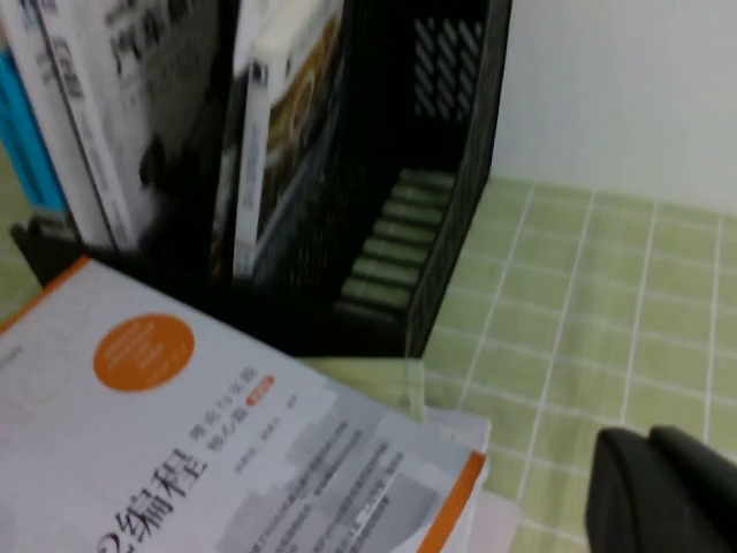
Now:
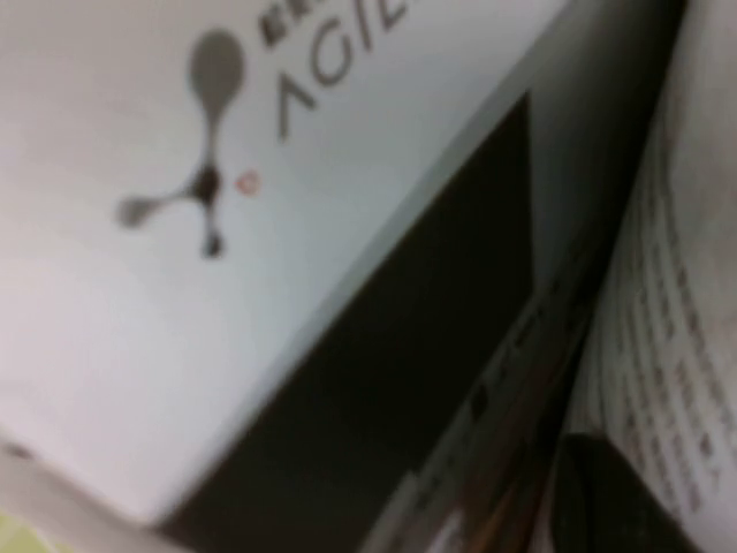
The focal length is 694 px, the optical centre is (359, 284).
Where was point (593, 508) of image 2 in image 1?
on the gripper
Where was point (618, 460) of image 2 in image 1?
on the gripper
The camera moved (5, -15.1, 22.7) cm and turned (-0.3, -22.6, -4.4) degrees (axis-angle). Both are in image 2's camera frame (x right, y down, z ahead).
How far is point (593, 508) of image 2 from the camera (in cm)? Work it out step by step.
Match in image 1: it moves with the camera, so can't triangulate
Depth ≈ 8.9 cm
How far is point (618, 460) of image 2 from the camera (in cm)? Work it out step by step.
Match in image 1: it moves with the camera, so can't triangulate
Depth ≈ 9.8 cm
